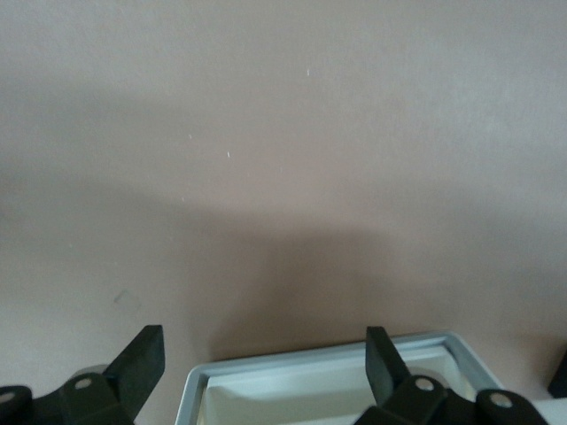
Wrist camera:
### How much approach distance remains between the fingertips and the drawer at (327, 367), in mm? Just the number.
184

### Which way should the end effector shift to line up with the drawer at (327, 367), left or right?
right

